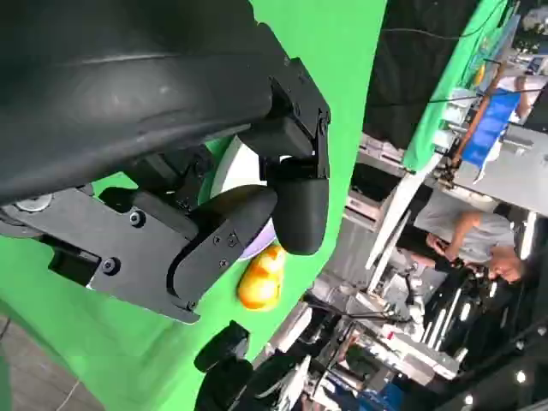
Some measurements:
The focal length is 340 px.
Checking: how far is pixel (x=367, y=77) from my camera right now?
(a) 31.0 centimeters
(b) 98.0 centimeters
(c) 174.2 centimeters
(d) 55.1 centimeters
(d)
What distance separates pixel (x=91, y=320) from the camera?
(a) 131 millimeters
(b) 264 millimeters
(b)
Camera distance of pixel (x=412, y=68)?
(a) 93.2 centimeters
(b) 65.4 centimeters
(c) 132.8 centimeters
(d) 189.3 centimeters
(a)
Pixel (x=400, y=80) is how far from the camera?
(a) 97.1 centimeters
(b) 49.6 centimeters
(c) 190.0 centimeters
(a)
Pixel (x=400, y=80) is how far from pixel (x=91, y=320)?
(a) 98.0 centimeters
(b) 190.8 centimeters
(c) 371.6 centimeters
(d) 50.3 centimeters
(a)
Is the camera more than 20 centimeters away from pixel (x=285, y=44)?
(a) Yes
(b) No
(a)
